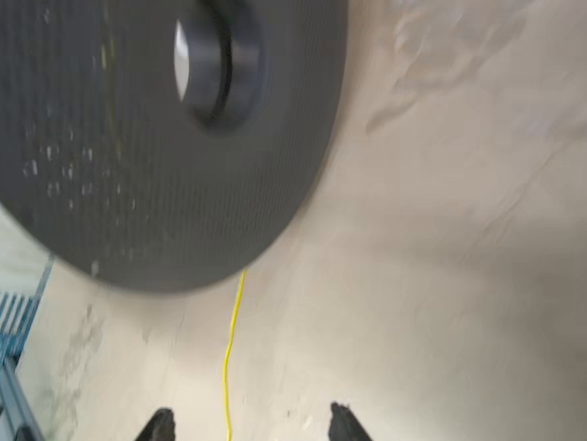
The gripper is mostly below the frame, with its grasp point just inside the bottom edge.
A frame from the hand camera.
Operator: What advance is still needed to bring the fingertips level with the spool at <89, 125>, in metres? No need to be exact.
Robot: About 0.05 metres, forward only.
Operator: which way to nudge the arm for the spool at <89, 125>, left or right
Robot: Confirmed: left.
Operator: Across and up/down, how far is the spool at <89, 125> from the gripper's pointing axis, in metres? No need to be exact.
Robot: Move the gripper 0.05 metres to the left and 0.07 metres up.
